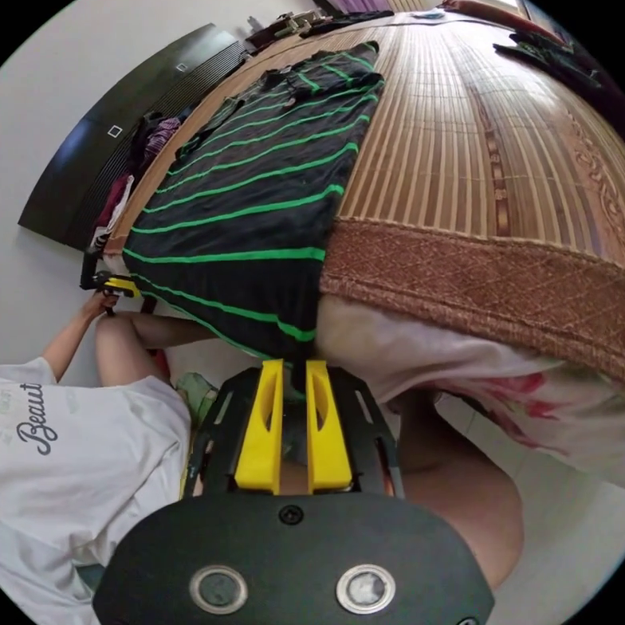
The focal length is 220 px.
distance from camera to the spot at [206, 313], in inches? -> Roughly 15 inches
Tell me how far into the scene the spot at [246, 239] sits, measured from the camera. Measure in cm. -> Roughly 29 centimetres
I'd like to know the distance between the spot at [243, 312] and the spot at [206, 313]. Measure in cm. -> Roughly 12 centimetres
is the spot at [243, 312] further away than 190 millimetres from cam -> Yes
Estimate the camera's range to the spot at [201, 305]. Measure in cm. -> Roughly 37 centimetres
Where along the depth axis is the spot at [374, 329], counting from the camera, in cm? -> Roughly 19 centimetres
